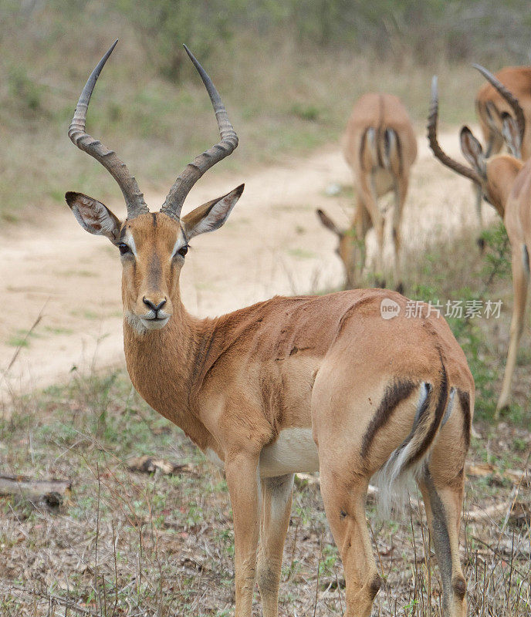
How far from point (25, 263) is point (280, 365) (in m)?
10.7

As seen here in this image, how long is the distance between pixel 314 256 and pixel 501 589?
13.4 metres

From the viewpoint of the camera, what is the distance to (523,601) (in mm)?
6719

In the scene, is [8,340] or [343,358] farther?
[8,340]

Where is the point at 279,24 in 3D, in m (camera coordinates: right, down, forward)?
(0.35, -7.45, 42.47)

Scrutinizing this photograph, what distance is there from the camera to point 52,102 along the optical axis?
25.7 metres

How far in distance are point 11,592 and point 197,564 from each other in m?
1.30

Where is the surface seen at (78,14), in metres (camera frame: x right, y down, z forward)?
(-3.90, -6.14, 33.81)

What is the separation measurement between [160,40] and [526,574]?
24615 mm

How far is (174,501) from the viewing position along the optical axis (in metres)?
9.17

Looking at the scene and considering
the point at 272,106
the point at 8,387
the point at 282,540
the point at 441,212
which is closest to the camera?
the point at 282,540

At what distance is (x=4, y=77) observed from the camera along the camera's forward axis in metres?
25.3

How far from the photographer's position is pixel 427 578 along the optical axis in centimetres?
654

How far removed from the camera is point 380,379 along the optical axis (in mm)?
5762

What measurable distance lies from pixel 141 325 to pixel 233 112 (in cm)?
2238

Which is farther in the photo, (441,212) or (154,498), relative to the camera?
(441,212)

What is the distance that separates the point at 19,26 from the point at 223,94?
160 inches

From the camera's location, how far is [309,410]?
6391 mm

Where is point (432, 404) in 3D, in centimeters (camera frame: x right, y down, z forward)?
(59, 34, 570)

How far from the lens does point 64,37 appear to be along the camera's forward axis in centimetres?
3034

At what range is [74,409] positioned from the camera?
11359mm

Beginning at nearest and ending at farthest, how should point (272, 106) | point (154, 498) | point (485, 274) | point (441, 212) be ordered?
point (154, 498) → point (485, 274) → point (441, 212) → point (272, 106)

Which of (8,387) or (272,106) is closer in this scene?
(8,387)
